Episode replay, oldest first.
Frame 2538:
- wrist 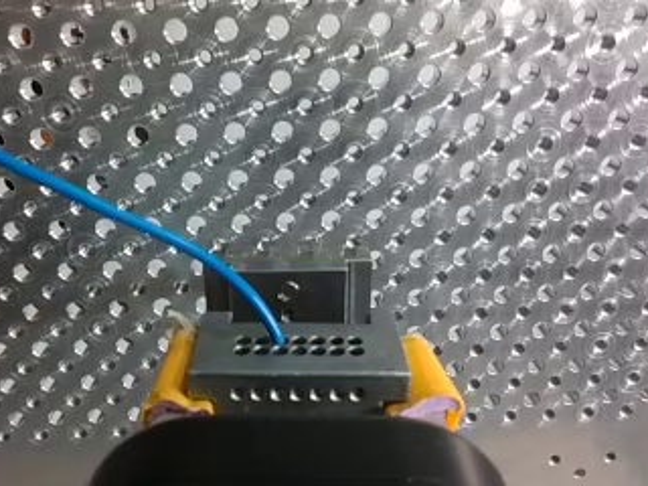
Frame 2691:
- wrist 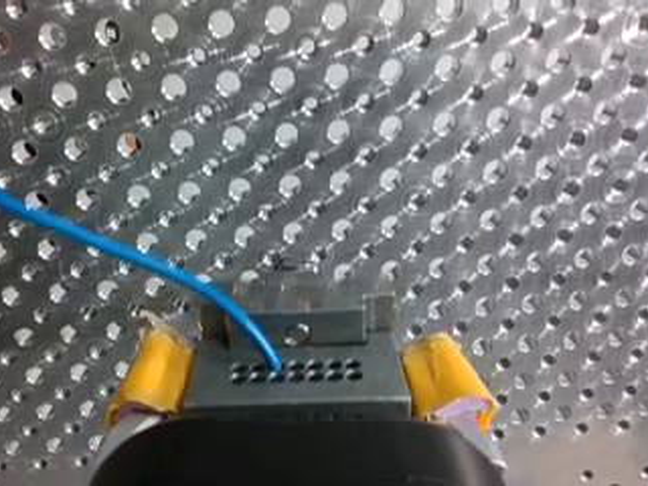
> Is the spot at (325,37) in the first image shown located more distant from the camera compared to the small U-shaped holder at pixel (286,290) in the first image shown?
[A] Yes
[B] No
A
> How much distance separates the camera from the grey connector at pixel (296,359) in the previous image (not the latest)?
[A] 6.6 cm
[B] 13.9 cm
B
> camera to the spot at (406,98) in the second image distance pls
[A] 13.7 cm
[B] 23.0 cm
B
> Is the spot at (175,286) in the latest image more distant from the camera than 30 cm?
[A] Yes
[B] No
B
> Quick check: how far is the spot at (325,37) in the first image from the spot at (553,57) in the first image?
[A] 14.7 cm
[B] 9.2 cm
B
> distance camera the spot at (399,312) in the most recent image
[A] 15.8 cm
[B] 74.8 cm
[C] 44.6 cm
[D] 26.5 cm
D
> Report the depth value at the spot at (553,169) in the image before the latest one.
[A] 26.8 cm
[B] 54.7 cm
A
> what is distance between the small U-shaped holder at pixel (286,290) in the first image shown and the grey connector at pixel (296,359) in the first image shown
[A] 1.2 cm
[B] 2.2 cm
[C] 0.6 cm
B
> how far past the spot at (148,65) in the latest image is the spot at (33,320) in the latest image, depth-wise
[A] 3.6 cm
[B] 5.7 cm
A
